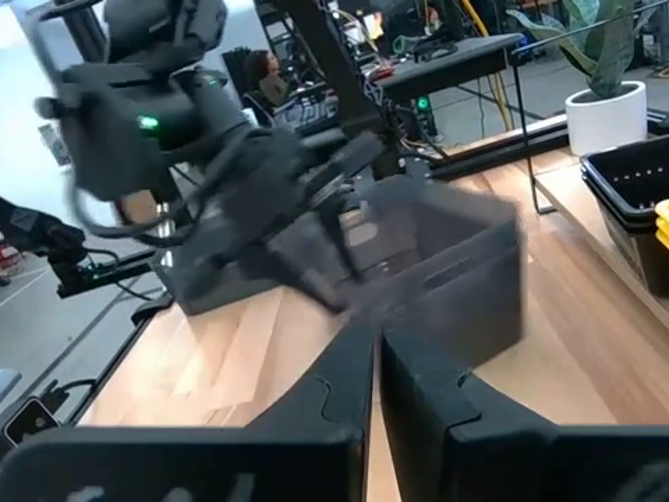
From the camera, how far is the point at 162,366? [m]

I'd estimate 0.496 m.

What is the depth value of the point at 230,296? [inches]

The point at 230,296 sits about 23.1 in away.

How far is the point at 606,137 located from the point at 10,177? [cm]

I get 491.4 cm.

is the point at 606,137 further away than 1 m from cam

No.

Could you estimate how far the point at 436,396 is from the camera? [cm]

6.6 cm or so.

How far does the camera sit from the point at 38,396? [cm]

It's about 41.5 cm away.

